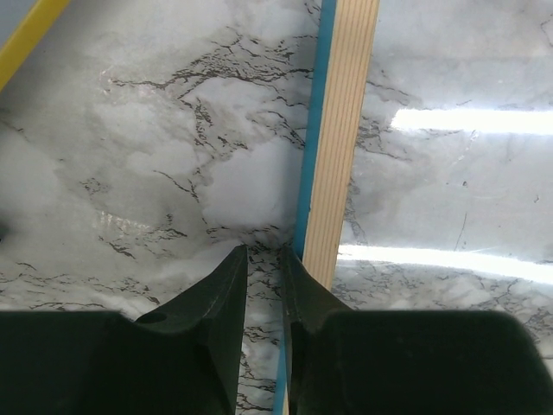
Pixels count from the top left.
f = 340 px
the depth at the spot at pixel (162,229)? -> I'd estimate 14.6 cm.
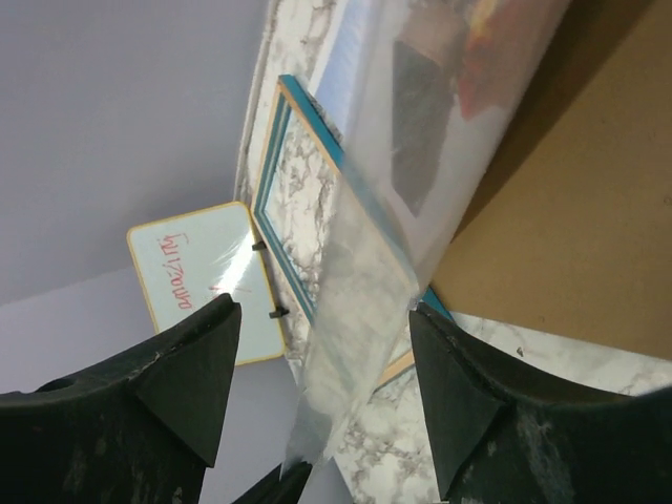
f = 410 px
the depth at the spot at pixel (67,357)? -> I'd estimate 89.8 cm.
